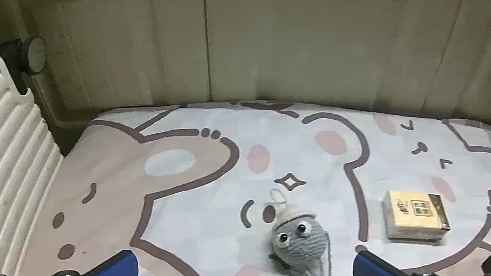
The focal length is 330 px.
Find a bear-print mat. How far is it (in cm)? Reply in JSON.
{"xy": [181, 208], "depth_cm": 37.1}
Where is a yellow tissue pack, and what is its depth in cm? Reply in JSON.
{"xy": [416, 215], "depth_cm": 33.0}
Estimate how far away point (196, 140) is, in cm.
44.1
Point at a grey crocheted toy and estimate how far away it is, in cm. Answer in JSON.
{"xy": [301, 243], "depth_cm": 29.2}
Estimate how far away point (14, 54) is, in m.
0.305
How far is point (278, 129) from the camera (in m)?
0.452
